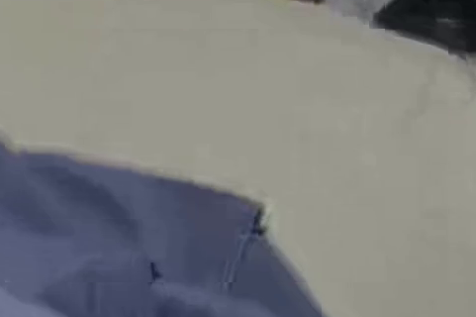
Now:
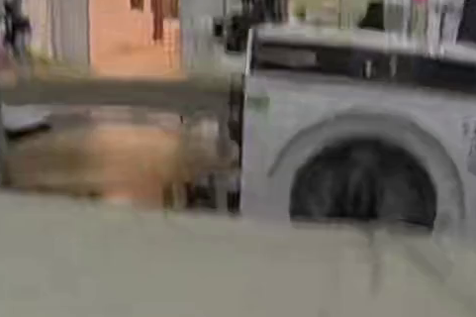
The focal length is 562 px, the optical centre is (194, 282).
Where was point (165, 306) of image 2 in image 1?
[238, 37]
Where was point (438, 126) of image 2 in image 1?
out of view
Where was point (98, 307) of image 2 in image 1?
[156, 19]
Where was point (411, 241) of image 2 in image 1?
out of view
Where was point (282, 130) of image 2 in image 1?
out of view
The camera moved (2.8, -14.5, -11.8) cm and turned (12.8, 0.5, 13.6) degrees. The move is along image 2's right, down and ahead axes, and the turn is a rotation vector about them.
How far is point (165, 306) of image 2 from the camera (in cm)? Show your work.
Match in image 1: (238, 37)
Lens distortion: too large to triangulate
Depth ~ 64.9 cm
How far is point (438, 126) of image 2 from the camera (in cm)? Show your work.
Match in image 1: out of view, so can't triangulate
Depth ~ 110.9 cm
